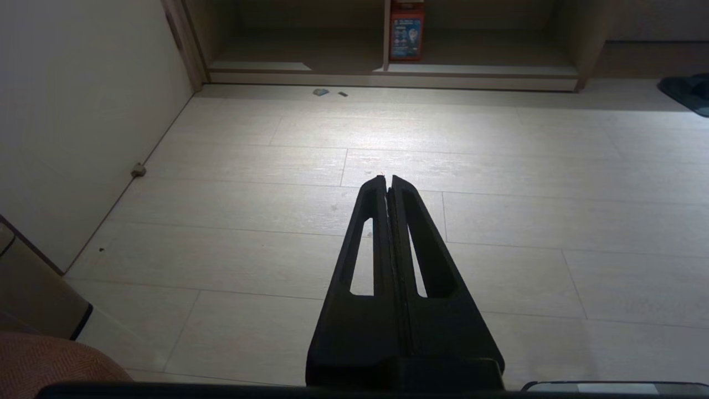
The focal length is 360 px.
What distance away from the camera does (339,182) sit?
113.5 cm

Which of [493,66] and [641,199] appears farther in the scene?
[493,66]

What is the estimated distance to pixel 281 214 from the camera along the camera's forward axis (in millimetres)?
1048

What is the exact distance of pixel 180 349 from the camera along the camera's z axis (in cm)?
79.2

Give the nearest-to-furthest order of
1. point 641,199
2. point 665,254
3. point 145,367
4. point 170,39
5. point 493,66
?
1. point 145,367
2. point 665,254
3. point 641,199
4. point 170,39
5. point 493,66

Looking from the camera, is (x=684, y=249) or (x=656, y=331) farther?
(x=684, y=249)

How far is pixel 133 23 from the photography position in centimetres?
117.1

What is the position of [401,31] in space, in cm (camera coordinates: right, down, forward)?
(18.0, -70.8, 148.7)

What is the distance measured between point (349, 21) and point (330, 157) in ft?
3.185

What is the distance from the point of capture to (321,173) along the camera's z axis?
3.843ft

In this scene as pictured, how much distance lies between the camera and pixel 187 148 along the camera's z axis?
128.2cm

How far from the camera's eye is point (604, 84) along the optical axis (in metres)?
1.525

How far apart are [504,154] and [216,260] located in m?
0.960

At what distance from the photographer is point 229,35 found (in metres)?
1.732

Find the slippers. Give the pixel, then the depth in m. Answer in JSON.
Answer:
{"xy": [689, 92], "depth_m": 1.411}

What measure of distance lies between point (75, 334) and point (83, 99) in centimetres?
62.6

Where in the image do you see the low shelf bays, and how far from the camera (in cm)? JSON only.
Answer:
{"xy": [487, 70], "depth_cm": 149.3}

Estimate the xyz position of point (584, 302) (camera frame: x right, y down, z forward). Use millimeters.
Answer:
(523, 230, 829)

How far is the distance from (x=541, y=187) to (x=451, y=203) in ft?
0.962
